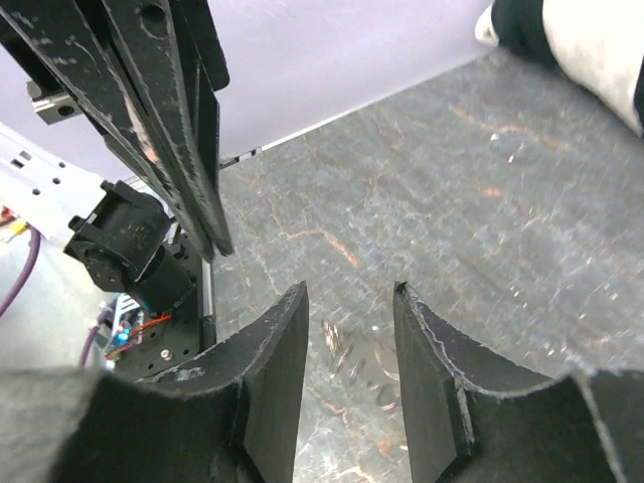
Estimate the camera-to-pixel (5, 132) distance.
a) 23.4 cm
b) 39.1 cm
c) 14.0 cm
b) 39.1 cm
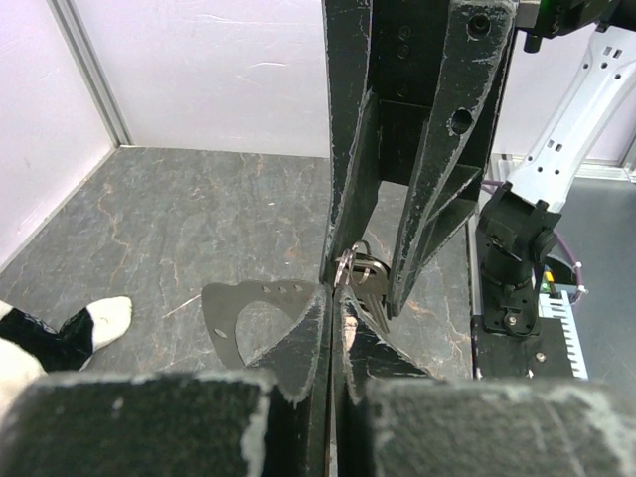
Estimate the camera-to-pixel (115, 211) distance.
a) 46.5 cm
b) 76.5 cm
b) 76.5 cm
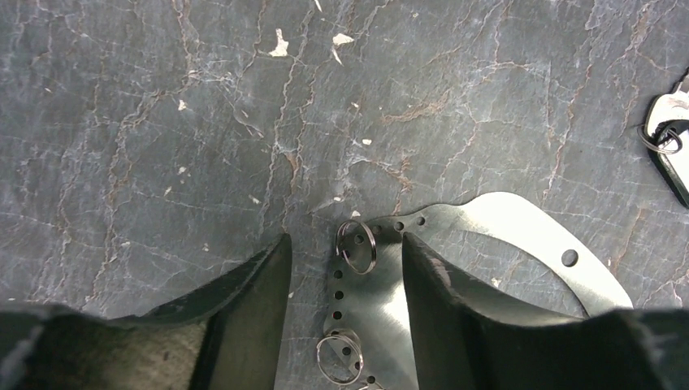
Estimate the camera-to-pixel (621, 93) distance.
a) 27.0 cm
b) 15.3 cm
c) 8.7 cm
b) 15.3 cm
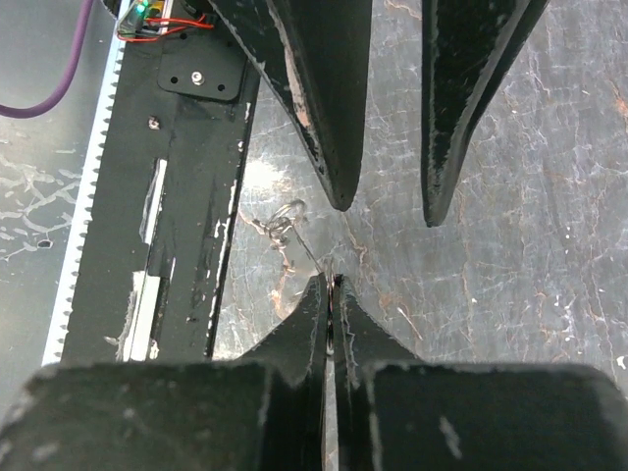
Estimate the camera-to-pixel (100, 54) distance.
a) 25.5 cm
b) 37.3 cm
b) 37.3 cm
